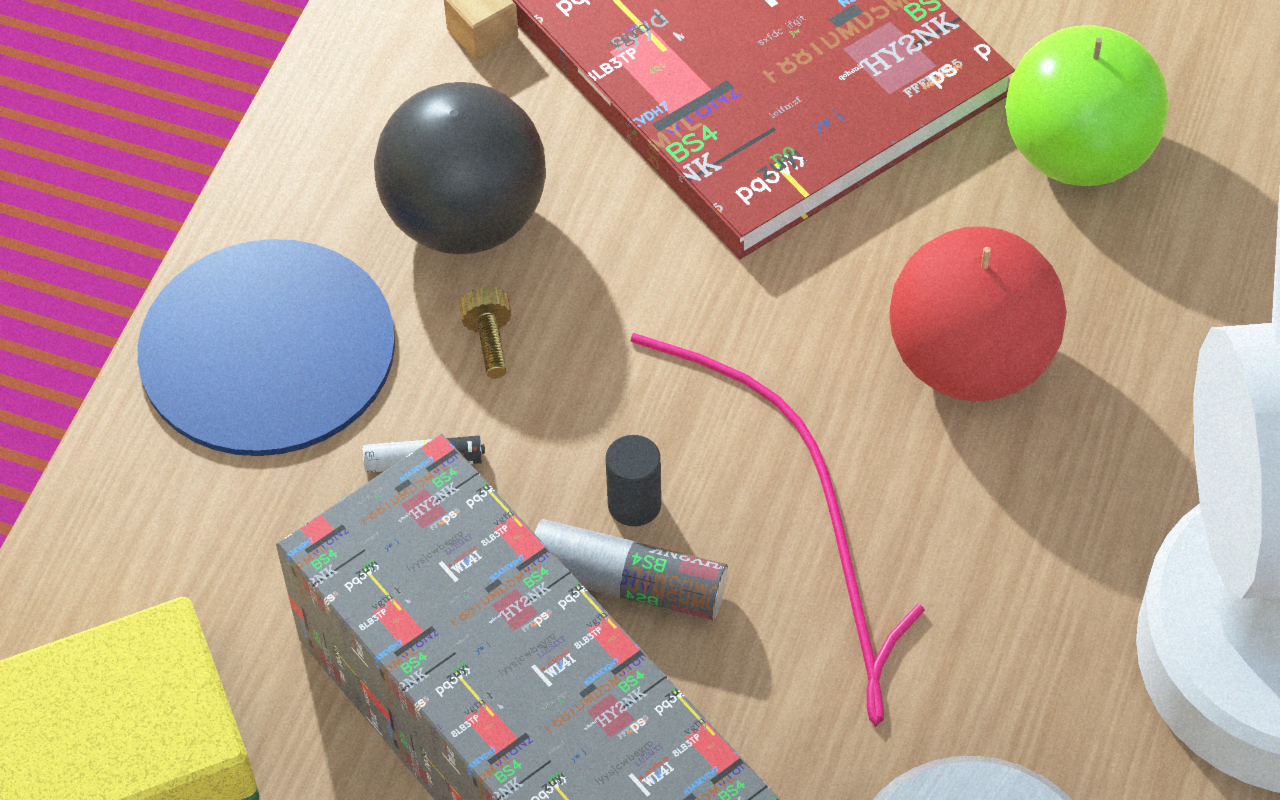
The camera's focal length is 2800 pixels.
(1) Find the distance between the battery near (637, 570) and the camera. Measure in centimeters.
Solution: 100.1 centimeters
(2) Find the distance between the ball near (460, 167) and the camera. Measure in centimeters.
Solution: 105.3 centimeters
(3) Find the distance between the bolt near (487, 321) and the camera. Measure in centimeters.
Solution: 107.1 centimeters
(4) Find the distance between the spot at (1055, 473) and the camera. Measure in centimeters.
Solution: 104.4 centimeters
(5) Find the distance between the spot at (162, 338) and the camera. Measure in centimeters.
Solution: 108.0 centimeters
